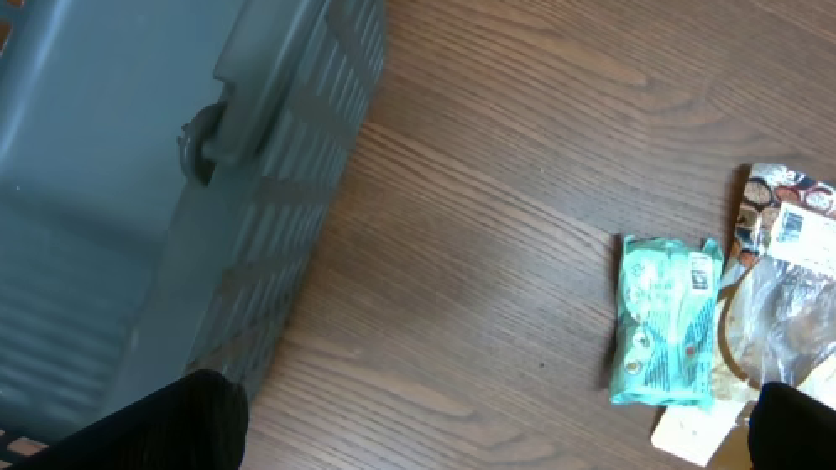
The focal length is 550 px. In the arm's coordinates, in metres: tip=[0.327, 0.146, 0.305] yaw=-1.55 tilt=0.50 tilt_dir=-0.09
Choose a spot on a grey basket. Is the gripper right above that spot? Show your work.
Grey basket: at (106, 160)
Where the gripper would land: (466, 273)
Error right in the picture ≈ -0.249 m
Error up in the picture ≈ 0.078 m
Picture right, in the arm's axes = (cos(yaw), sin(yaw)) = (cos(-1.55), sin(-1.55)) = (0.021, -1.000)
Picture up, in the arm's axes = (-sin(yaw), cos(yaw)) = (1.000, 0.021)
Move = error right × picture right + error up × picture up = -0.249 × (0.021, -1.000) + 0.078 × (1.000, 0.021) = (0.073, 0.251) m
New position = tip + move = (0.327, 0.146) + (0.073, 0.251) = (0.400, 0.397) m
Distance to move = √(0.073² + 0.251²) = 0.261 m
Lined up (within 0.02 m)? 0.261 ≥ 0.02, so no
